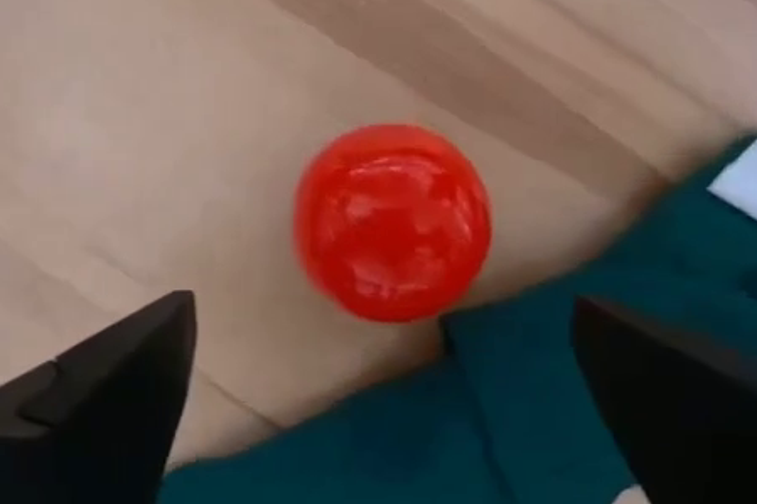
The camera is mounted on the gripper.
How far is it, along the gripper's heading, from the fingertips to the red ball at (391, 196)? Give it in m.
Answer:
0.040 m
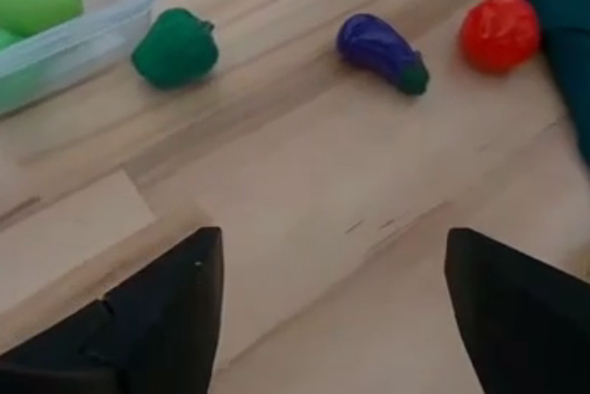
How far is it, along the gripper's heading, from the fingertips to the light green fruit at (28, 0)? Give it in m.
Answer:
0.266 m
